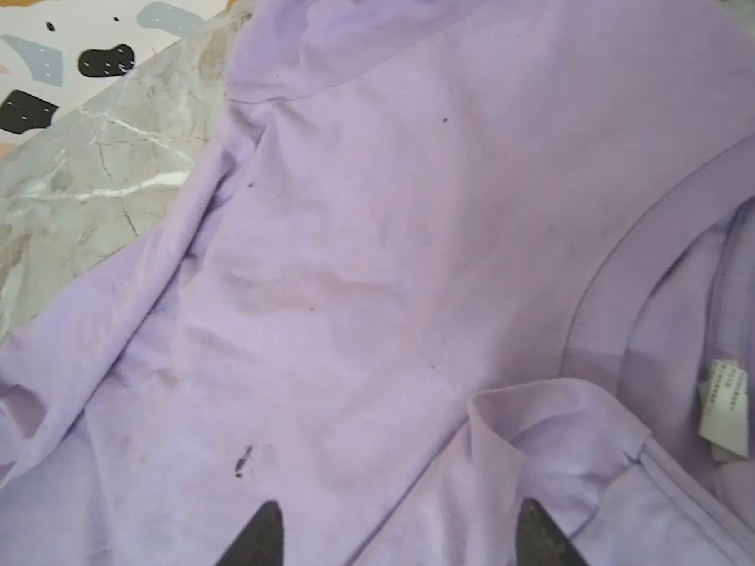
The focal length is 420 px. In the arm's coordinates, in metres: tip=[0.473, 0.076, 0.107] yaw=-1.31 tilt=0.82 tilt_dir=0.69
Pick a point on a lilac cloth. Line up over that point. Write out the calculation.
Lilac cloth: pixel (515, 196)
Spot straight below the gripper: (468, 476)
Gap right in the image ≈ 0.021 m
Gap up in the image ≈ 0.107 m
Image right, in the arm's axes = (cos(yaw), sin(yaw)) = (cos(-1.31), sin(-1.31)) = (0.258, -0.966)
Image up, in the arm's axes = (-sin(yaw), cos(yaw)) = (0.966, 0.258)
Move = gap right × image right + gap up × image up = 0.021 × (0.258, -0.966) + 0.107 × (0.966, 0.258) = (0.109, 0.007) m
New position = tip + move = (0.473, 0.076) + (0.109, 0.007) = (0.582, 0.083) m
Distance to move = √(0.109² + 0.007²) = 0.109 m
Lined up already (within 0.02 m)? 0.109 ≥ 0.02, so no
